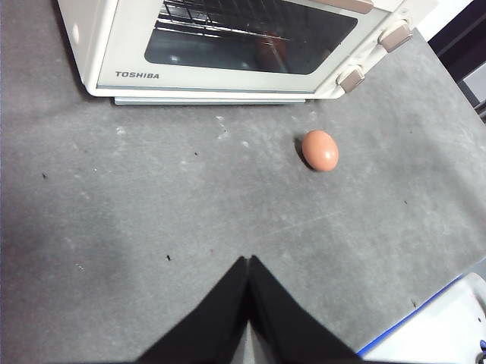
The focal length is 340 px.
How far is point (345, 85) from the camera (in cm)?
47.7
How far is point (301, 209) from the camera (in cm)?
42.3
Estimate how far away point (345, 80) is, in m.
0.47
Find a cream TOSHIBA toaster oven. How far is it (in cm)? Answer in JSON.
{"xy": [161, 52], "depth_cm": 30.6}
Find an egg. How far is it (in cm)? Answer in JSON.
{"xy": [320, 148], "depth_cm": 44.6}
